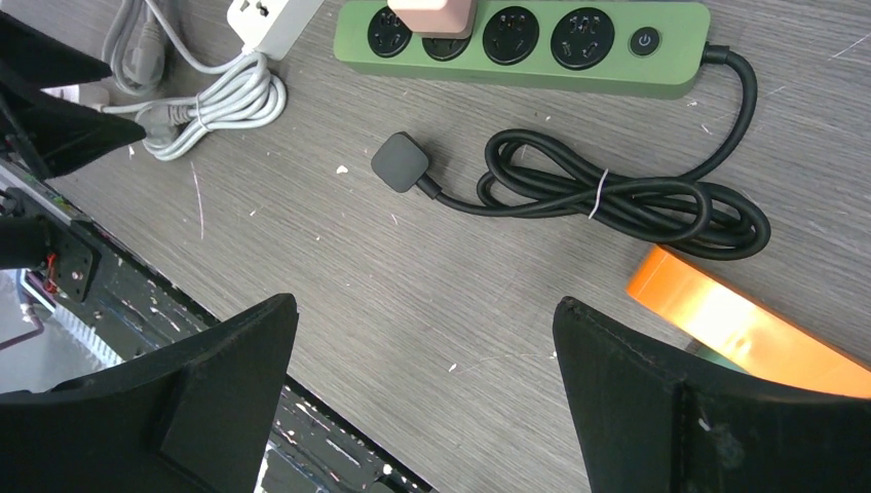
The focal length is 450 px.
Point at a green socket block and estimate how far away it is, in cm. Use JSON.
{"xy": [642, 74], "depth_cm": 25.4}
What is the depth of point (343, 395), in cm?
38.2
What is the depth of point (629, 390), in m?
0.092
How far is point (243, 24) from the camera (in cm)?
36.9
